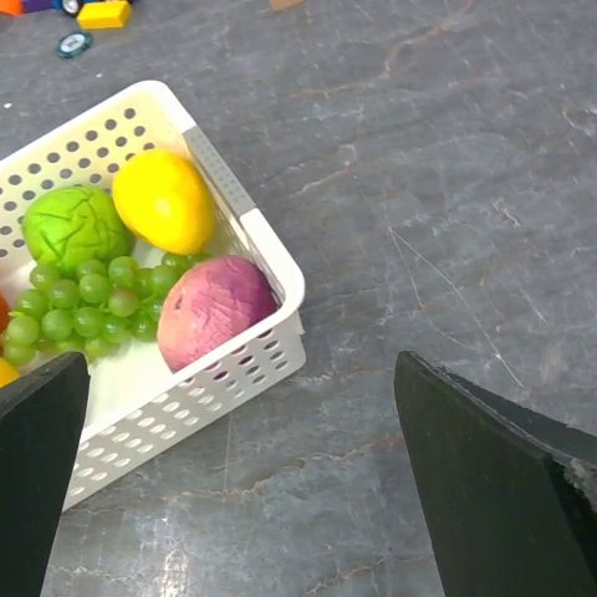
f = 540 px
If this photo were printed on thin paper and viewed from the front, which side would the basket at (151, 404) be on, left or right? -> left
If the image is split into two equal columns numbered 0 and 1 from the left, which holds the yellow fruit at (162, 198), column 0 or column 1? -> column 0
